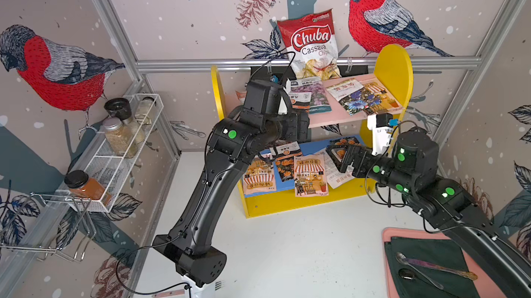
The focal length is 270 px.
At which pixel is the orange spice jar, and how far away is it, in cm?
(95, 190), 64.2 cm
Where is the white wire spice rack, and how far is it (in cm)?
(94, 182), 64.0 cm
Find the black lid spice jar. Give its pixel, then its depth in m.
(120, 108), 0.741 m
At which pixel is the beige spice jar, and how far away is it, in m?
(120, 141), 0.734 m
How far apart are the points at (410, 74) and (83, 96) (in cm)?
89.4
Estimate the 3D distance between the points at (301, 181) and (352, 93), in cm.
32.8
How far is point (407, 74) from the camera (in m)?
0.711
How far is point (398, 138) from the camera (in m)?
0.501
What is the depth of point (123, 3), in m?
0.817
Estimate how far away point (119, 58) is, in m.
0.896
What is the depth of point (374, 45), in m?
0.945
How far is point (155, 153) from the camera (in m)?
1.135
